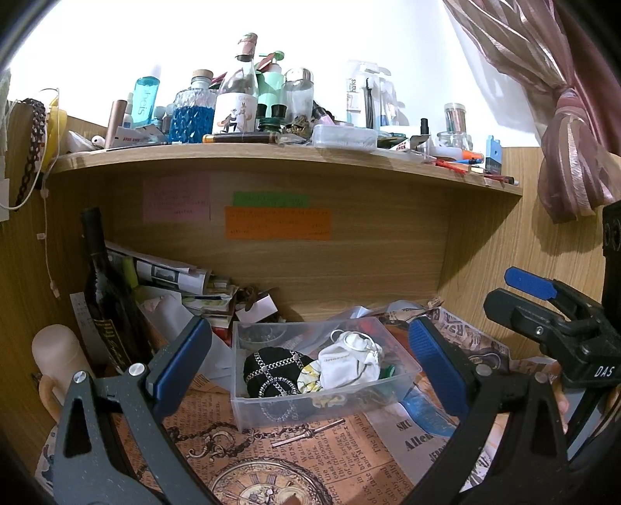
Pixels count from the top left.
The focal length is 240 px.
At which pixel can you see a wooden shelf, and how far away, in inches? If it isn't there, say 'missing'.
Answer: (272, 155), 8.4 in
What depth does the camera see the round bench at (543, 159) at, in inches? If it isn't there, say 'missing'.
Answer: missing
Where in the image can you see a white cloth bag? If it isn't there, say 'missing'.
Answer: (349, 365)
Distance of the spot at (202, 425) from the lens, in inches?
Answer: 9.0
